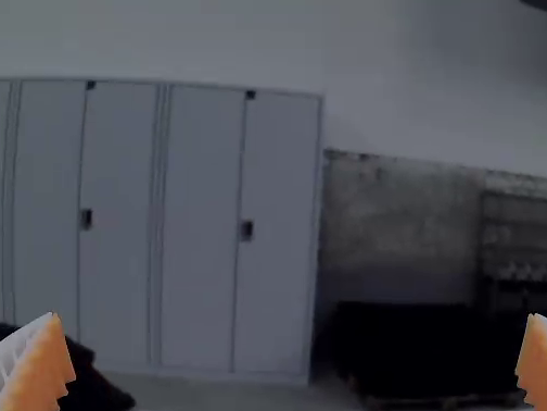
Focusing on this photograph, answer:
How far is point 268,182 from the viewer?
11.917 feet

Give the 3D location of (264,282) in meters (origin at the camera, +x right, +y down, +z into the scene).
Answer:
(-0.058, 0.470, 3.677)

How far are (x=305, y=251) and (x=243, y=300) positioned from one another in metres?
0.49

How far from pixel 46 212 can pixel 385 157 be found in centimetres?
224.7

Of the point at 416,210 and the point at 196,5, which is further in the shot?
the point at 416,210

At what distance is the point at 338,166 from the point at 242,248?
919 mm

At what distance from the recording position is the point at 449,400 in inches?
127.98

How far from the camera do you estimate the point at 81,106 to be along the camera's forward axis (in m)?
3.46

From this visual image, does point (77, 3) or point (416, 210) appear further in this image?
point (416, 210)

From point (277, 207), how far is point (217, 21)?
1.21m

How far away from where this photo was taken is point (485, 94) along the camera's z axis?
3940mm

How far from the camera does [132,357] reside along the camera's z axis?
3605mm

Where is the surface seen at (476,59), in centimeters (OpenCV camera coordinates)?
(141.9, -104.5, 389.4)

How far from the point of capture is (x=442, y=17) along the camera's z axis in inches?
149.20

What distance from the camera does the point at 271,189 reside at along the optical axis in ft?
11.94

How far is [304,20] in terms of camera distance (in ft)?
11.85

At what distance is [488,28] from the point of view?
3876 millimetres

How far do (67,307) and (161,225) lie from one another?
0.81 m

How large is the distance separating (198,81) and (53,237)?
131.8 cm

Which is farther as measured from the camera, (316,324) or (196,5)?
(316,324)

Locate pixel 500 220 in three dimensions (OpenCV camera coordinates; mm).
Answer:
(1678, 97, 4169)
